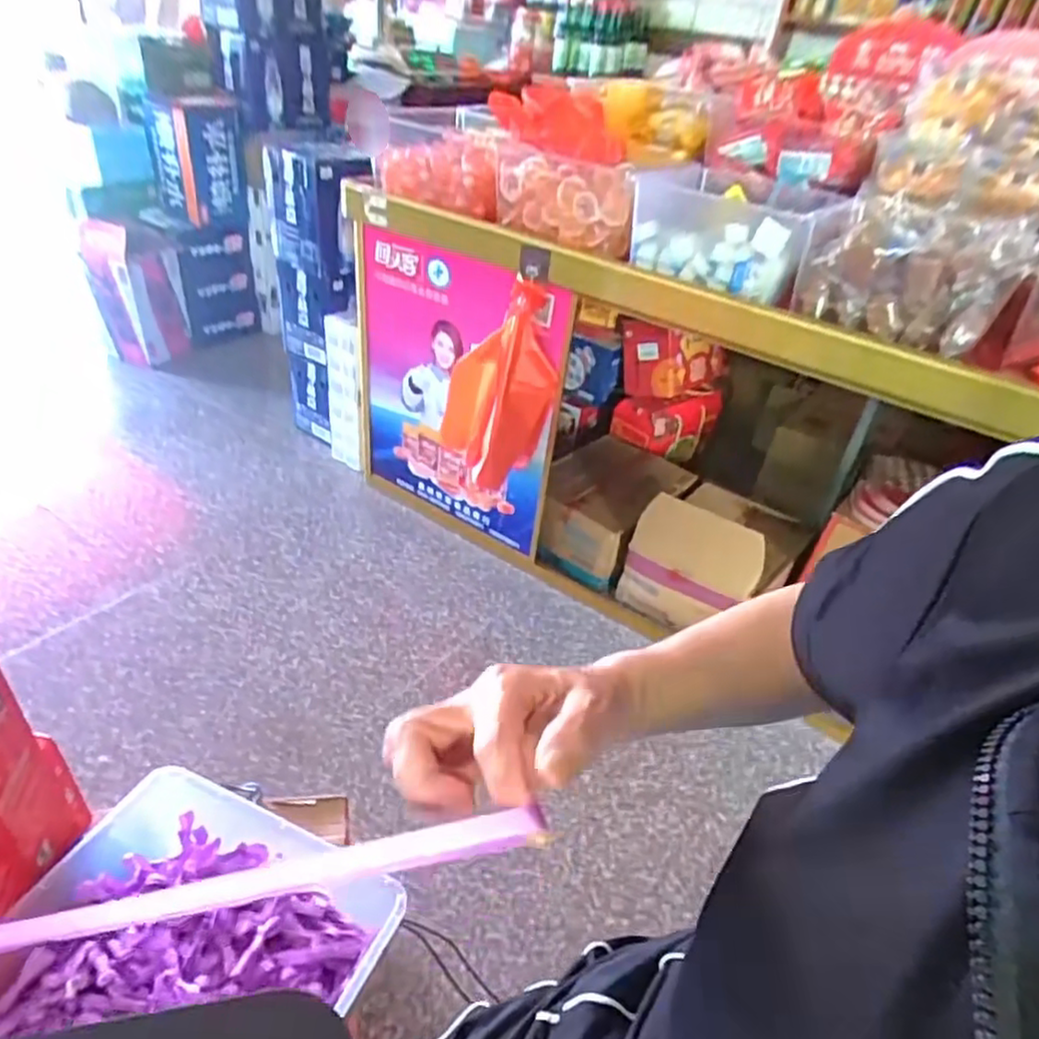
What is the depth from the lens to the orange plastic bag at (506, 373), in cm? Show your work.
Edge pixels: (546, 289), (467, 478)
True size across the view: about 39.6 cm
Size in pixels = sqrt((546 - 467)^2 + (478 - 289)^2) = 205 px
Focal length: about 690 px
Distance from the camera = focal length * true size / size in pixels = 690 * 39.6 / 205 = 133.3 cm
